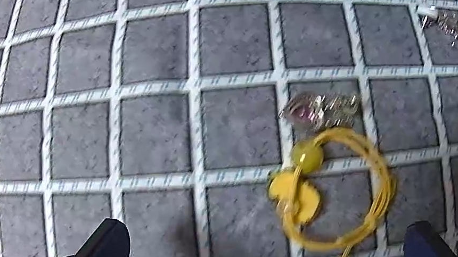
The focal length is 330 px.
If a spotlight crossed the photo starting at the right edge, would it light the silver hair clip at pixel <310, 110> after or before lighting the centre?
=> before
Which side of centre would the silver hair clip appear on in a copy of this photo wrongly mirrored left-to-right once, left or right?
=> left
If an object at the centre and the bead at pixel <307, 154> were listed from right to left, would the bead at pixel <307, 154> be listed after or before the centre object?
=> before
